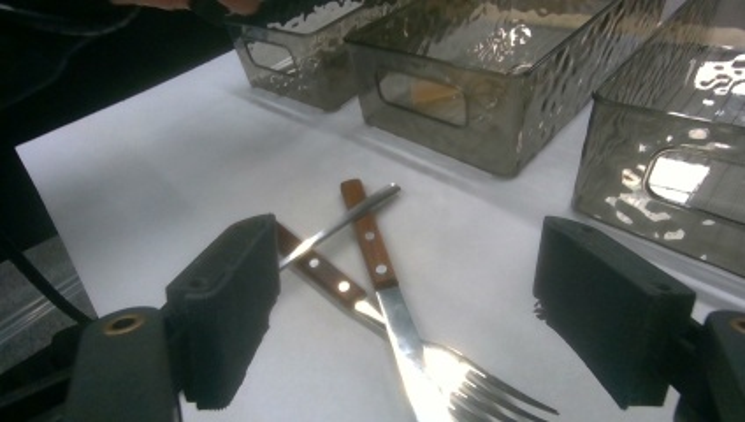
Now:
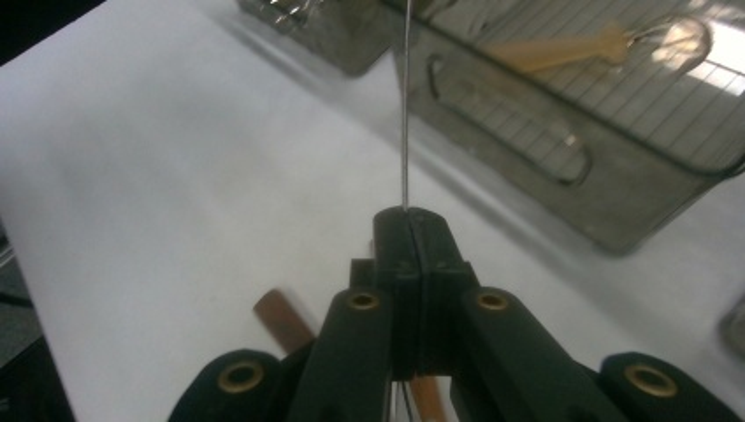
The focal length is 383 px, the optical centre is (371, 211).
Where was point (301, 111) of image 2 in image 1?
[293, 132]
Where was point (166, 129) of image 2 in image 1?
[190, 150]
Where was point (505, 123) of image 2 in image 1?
[421, 97]
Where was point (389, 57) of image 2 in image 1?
[356, 99]
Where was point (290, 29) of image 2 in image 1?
[287, 87]
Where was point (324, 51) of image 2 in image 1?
[310, 97]
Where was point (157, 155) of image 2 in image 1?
[182, 164]
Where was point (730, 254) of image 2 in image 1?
[575, 170]
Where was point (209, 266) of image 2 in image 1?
[219, 218]
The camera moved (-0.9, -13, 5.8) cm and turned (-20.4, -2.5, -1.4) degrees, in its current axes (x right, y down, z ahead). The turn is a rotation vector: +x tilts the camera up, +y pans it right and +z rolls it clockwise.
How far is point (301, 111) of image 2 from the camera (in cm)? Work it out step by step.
In image 1: (293, 132)
Lens distortion: small
Without the rotation = (293, 132) rotated by (20.4, 2.5, 1.4) degrees = (304, -29)
Disparity in y = -29 − 111 = -140 px
Pixels from centre = -29 − 211 = -240 px
Depth = (focal length × move down − pixels from centre × move ahead) / disparity = (383 × (-13) − (-240) × 5.8) / (-140) = (-4979 − (-1392)) / (-140) = -3587 / (-140) = 25.6 cm
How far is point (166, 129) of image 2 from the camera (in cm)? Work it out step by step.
In image 1: (190, 150)
Lens distortion: small
Without the rotation = (190, 150) rotated by (20.4, 2.5, 1.4) degrees = (191, -7)
Disparity in y = -7 − 129 = -136 px
Pixels from centre = -7 − 211 = -218 px
Depth = (focal length × move down − pixels from centre × move ahead) / disparity = (383 × (-13) − (-218) × 5.8) / (-136) = (-4979 − (-1264.4)) / (-136) = -3714.6 / (-136) = 27.3 cm
